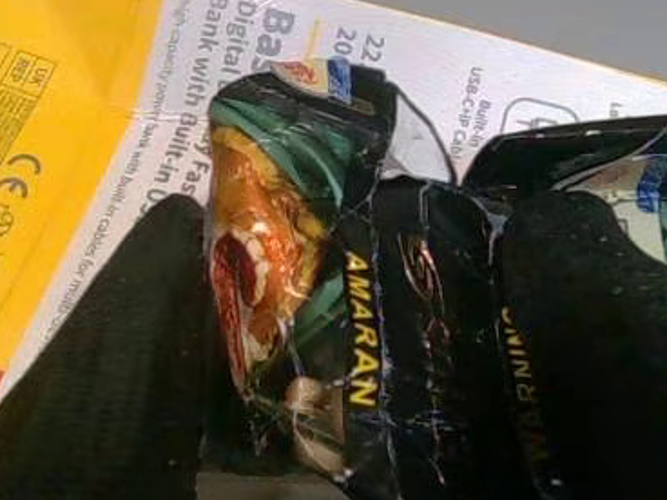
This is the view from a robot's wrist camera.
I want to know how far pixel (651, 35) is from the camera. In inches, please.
9.5
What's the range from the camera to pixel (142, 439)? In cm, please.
6.6
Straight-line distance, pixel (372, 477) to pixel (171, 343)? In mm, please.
24
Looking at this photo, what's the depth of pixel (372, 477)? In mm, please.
76
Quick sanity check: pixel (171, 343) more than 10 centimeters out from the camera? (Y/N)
N
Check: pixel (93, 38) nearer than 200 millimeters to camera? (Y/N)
Y
